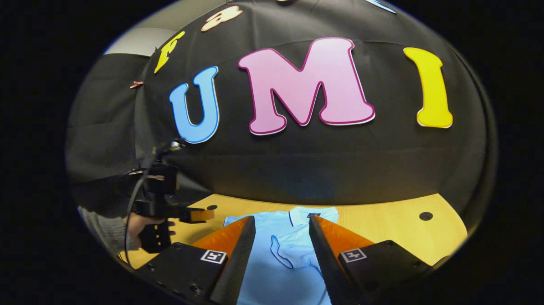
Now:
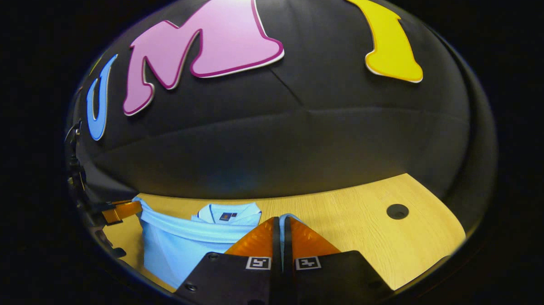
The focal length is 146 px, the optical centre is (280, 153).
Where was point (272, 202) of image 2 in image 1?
[344, 208]
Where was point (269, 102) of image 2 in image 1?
[364, 144]
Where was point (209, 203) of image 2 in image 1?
[297, 206]
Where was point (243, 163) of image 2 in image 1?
[339, 179]
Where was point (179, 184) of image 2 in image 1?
[277, 189]
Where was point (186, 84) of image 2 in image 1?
[313, 124]
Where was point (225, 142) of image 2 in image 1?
[333, 165]
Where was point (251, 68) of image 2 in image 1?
[358, 123]
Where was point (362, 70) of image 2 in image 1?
[414, 125]
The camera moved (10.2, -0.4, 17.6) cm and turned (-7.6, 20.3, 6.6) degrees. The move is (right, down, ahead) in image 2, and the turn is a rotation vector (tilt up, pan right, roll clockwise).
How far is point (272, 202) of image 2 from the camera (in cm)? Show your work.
In image 1: (344, 208)
Lens distortion: too large to triangulate
Depth by eye ~ 33.0 cm
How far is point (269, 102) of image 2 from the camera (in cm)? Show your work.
In image 1: (364, 144)
Lens distortion: too large to triangulate
Depth by eye ~ 21.2 cm
